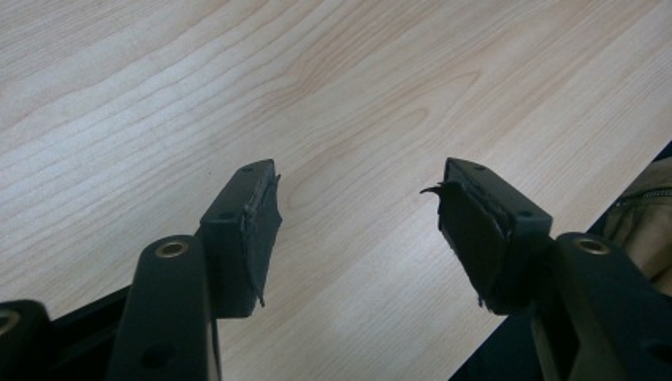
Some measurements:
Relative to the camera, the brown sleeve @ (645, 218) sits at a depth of 10.6 inches.
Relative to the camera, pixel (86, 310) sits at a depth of 2.7 inches.
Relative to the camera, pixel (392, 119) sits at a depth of 8.1 inches.
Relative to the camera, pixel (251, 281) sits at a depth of 3.2 inches.
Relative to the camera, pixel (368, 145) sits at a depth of 7.9 inches.
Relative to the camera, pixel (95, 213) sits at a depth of 6.6 inches.
